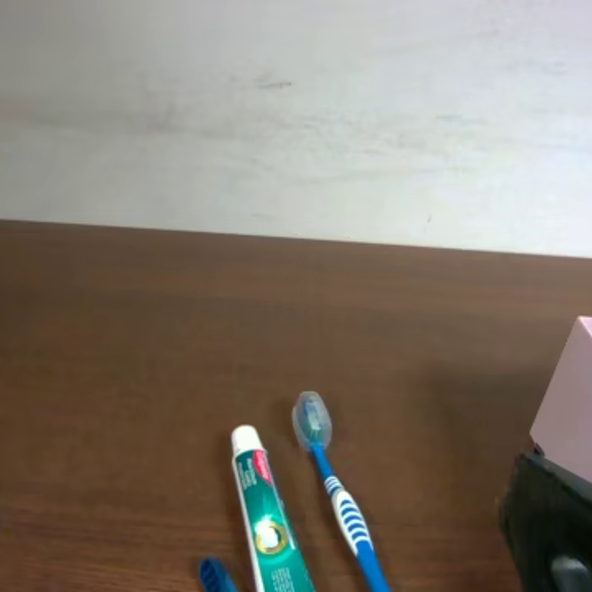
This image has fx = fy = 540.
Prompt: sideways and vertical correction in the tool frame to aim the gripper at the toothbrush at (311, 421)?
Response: 3.7 cm right, then 14.1 cm down.

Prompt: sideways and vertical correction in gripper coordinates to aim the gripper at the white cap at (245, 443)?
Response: 0.3 cm left, then 13.9 cm down.

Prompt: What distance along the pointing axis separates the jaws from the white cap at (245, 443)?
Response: 16.9 cm.

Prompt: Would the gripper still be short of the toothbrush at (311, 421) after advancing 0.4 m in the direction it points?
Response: No.

